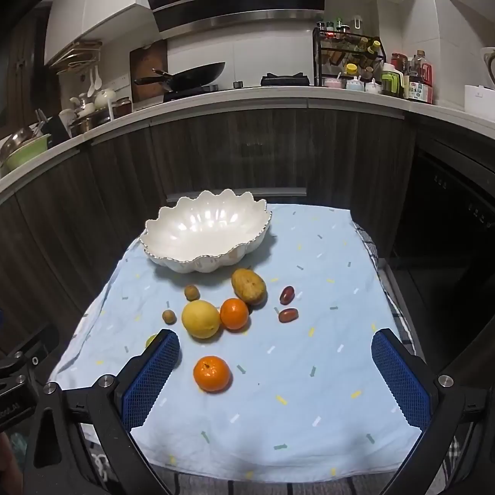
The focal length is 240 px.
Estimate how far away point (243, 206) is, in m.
0.55
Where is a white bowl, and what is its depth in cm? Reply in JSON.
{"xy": [206, 232], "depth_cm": 54.2}
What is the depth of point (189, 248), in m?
0.49
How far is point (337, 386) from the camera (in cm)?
25.9
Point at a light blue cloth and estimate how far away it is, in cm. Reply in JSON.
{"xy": [312, 401], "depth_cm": 24.6}
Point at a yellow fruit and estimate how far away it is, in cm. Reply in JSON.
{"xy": [200, 318], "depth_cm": 30.0}
